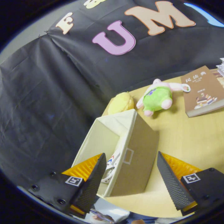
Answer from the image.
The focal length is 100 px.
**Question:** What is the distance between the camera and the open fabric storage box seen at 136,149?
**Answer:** around 0.230 m

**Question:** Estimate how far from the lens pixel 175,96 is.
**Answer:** around 0.418 m

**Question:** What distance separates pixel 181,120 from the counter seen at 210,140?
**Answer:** around 0.148 m

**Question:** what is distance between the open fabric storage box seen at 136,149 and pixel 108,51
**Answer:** around 0.841 m

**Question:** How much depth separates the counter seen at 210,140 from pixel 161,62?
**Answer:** around 0.412 m

